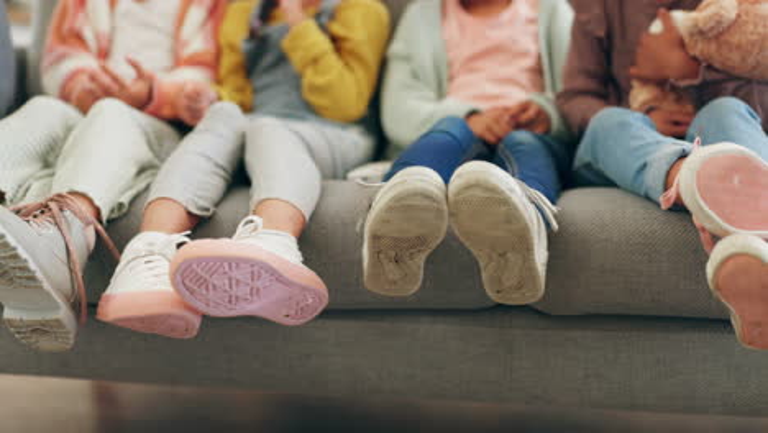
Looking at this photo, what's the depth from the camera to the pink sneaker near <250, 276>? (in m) 1.37
